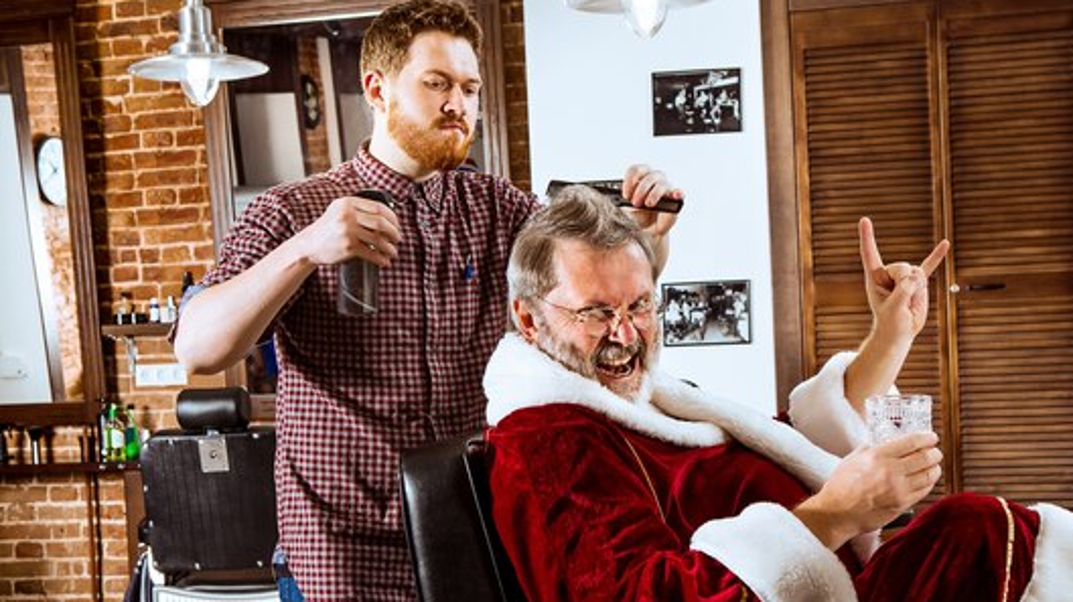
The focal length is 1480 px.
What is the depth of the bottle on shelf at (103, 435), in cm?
554.3
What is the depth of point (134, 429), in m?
5.50
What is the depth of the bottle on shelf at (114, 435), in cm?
549.2
